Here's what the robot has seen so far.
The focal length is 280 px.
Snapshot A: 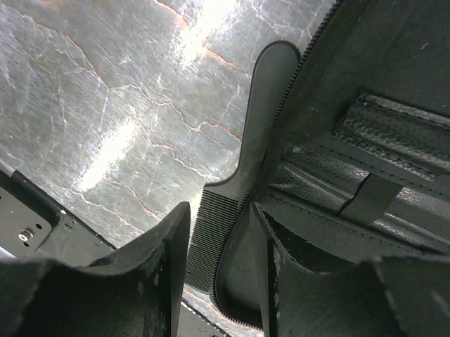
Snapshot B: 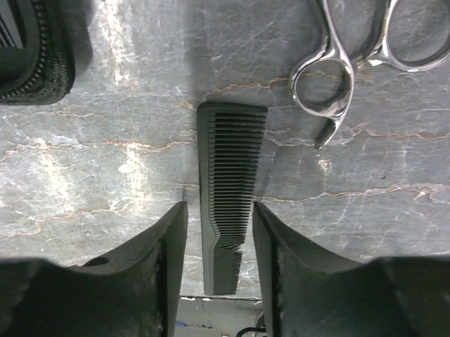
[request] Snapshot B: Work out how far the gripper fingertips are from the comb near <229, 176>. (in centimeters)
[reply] 2.1 centimetres in a straight line.
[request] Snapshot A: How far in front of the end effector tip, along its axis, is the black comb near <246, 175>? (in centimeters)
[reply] Approx. 2.2 centimetres.
